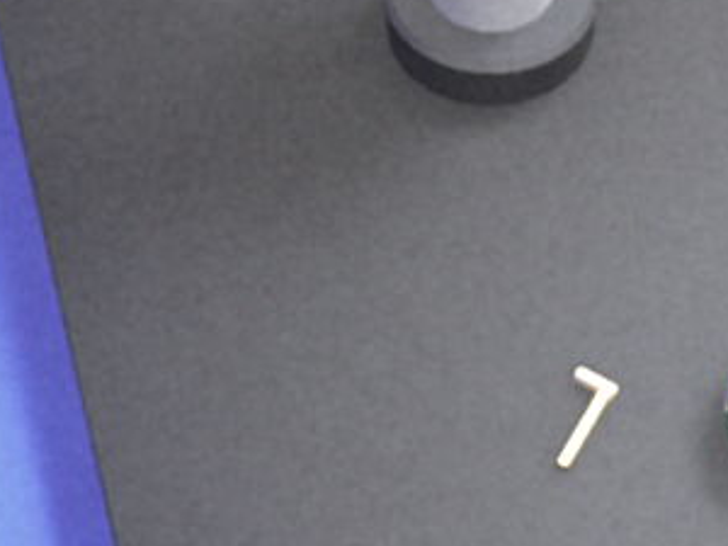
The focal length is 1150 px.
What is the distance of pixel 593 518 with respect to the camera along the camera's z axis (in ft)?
1.731

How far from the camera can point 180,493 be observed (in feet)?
1.801

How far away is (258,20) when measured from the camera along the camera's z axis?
70.3cm

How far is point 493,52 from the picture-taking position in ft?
2.077
